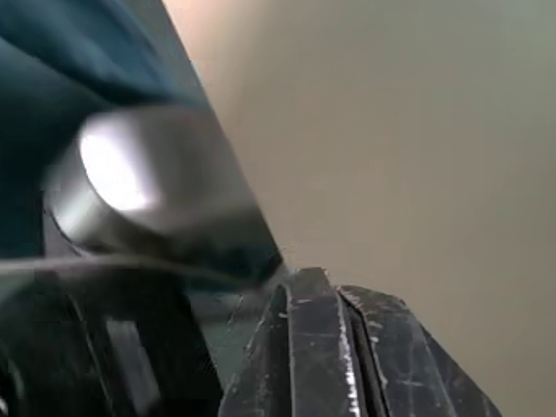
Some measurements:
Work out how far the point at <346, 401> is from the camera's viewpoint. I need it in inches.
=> 2.4 in
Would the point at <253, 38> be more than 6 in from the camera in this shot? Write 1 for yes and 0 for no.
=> 1
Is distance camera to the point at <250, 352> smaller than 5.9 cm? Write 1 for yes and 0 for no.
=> 0
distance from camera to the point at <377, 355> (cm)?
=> 7.0 cm
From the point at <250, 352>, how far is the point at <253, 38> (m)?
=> 0.145 m
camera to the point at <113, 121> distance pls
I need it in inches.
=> 12.6 in
